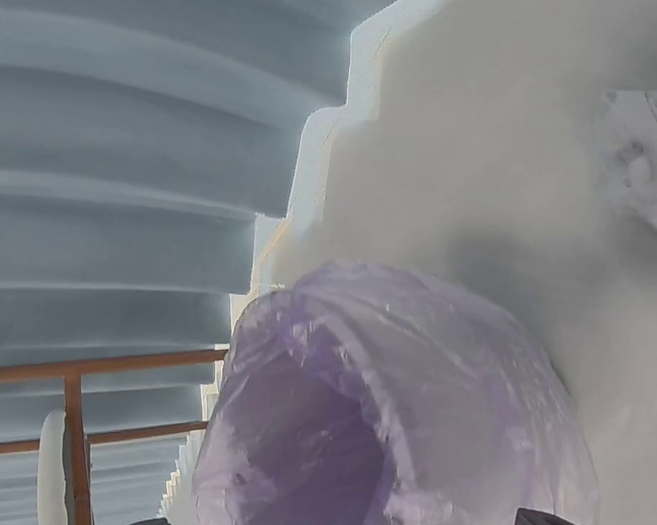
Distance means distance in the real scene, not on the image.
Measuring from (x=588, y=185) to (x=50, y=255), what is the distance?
2.419 ft

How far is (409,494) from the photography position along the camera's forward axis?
0.119 meters

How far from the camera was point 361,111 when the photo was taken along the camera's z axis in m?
0.557

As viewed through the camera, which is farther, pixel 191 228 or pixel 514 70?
pixel 191 228

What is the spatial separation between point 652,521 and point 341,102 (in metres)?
0.619

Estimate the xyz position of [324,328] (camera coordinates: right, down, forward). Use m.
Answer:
(-0.002, 0.030, 0.171)

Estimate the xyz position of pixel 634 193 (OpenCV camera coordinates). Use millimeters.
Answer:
(225, -62, 231)

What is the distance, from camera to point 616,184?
0.806ft

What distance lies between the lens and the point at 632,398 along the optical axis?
0.755ft

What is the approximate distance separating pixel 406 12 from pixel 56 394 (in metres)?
1.055

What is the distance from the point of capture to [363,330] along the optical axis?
0.536ft

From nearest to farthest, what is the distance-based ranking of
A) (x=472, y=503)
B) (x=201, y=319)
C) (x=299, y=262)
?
(x=472, y=503) < (x=299, y=262) < (x=201, y=319)

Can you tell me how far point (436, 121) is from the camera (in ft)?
1.415

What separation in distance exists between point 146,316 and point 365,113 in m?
0.585

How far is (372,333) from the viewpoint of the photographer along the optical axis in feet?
0.532

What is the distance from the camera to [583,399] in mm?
263

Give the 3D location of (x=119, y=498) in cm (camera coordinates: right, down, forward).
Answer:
(-100.0, 104.1, 137.4)

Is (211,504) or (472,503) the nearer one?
(472,503)

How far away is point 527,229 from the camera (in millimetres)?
327

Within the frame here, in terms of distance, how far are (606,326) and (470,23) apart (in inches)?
14.41

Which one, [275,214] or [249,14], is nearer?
[249,14]

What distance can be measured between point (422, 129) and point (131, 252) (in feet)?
1.681

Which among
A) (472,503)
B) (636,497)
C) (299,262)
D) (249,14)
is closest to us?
(472,503)
